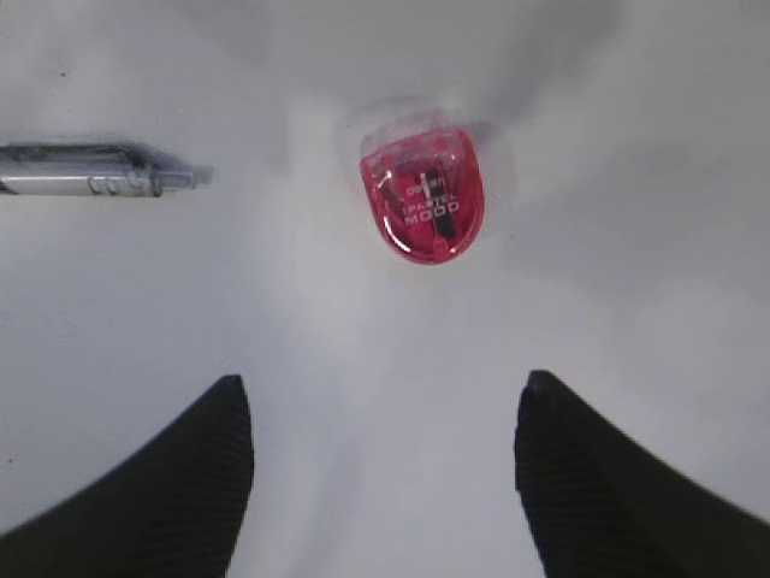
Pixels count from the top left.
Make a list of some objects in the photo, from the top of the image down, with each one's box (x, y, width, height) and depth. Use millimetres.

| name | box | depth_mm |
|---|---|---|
| red pencil sharpener | [360, 128, 124, 136] | 183 |
| silver pen | [0, 146, 196, 51] | 183 |

